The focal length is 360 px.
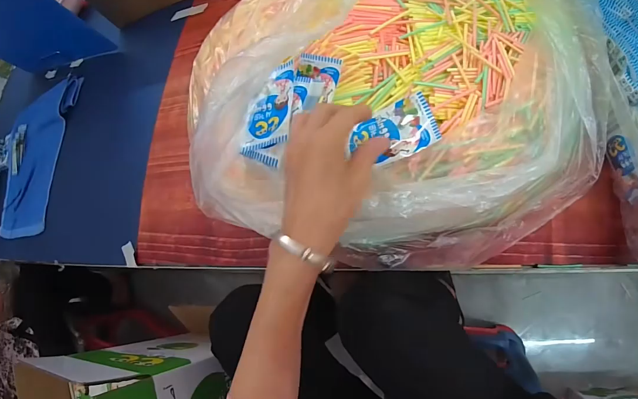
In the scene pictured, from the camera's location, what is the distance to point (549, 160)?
0.962ft

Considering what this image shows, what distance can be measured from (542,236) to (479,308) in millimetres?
607

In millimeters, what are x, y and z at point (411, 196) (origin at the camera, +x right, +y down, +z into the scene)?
(82, -3, 317)

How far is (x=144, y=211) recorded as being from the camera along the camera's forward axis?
58.0 cm

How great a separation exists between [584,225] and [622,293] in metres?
0.68

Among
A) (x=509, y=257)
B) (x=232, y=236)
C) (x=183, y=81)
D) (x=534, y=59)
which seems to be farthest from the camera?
(x=183, y=81)

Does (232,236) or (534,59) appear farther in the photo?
(232,236)

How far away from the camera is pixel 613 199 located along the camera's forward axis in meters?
0.37

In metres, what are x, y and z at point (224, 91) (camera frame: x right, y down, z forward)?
(-0.092, -0.102, 0.326)

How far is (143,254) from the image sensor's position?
56.3cm

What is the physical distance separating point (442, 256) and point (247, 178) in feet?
0.76

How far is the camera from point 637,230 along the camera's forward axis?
341mm

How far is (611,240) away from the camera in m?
0.36

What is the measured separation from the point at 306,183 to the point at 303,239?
0.144 ft

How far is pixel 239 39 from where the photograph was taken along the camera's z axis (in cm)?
46.6

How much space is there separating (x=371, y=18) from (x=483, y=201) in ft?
0.82

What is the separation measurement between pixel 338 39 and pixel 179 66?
0.38 metres

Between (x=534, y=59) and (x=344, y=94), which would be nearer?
(x=534, y=59)

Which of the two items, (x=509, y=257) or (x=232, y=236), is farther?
(x=232, y=236)

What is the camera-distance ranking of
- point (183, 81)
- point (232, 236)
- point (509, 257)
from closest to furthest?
point (509, 257) < point (232, 236) < point (183, 81)

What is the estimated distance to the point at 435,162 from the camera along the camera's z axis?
1.157 ft

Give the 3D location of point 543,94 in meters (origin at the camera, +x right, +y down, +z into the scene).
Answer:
(0.220, -0.116, 0.308)

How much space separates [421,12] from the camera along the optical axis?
1.256 ft
